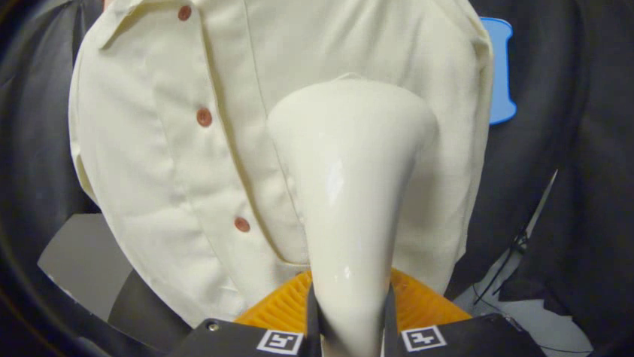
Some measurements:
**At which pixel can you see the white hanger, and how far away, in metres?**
White hanger not found

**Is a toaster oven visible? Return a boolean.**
False

**Is the camera closer to the spot at (301, 16) than to the spot at (264, 281)? Return a boolean.**
True

**How long would a straight line from the cream short-sleeved shirt @ (190, 111) to the spot at (278, 165) be?**
0.081 m

**Give the 3D distance separating the spot at (167, 184) and the spot at (353, 22).**
0.202 m

